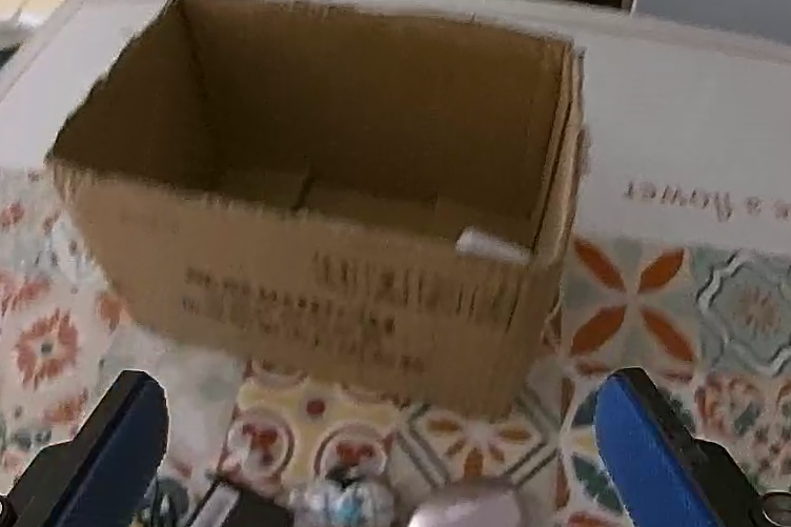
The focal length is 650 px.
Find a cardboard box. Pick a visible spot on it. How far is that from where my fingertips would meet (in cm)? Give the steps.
Where the fingertips would meet: at (386, 385), depth ~ 12.9 cm
Cardboard box: at (275, 178), depth ~ 45.3 cm
Ahead = object depth - fingertip depth = 45.3 - 12.9 = 32.4 cm
Right of the fingertips ~ -7.6 cm
Down from the fingertips ~ -5.7 cm
Distance = sqrt(ahead**2 + right**2 + down**2) = sqrt(32.4**2 + (-7.6)**2 + (-5.7)**2) = 33.8 cm
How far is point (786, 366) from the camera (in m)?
0.351
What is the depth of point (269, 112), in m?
0.414
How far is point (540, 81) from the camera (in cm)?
33.7
